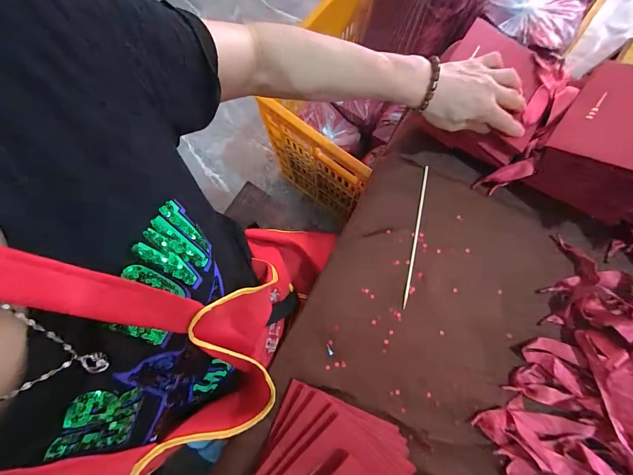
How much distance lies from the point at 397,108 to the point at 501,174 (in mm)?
412

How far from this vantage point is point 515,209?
0.400 metres

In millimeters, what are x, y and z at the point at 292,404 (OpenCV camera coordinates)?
(-28, 197, 342)

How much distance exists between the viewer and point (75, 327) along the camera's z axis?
0.153m

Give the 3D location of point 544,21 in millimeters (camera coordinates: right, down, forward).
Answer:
(401, -381, 511)

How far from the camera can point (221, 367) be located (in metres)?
0.307

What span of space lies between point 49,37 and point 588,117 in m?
0.480

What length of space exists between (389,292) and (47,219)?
0.338 metres

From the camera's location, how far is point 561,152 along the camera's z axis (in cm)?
32.9

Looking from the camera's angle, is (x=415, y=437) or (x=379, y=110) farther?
(x=379, y=110)

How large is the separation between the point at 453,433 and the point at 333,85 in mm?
429

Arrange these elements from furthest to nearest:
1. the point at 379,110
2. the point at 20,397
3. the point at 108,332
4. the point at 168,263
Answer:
the point at 379,110
the point at 168,263
the point at 108,332
the point at 20,397

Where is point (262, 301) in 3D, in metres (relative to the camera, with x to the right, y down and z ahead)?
(-0.065, 0.078, 0.352)

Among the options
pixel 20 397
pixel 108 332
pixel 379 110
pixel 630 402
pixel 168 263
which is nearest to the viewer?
pixel 20 397

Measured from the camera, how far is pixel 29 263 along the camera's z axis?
0.441 feet

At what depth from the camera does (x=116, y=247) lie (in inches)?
6.64

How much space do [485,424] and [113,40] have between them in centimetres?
49.1

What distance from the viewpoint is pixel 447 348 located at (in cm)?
36.7

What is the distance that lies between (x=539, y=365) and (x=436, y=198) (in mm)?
241

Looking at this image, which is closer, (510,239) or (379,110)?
(510,239)

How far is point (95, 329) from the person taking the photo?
162 mm

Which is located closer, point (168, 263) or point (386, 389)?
point (168, 263)

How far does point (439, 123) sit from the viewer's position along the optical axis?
0.343 meters
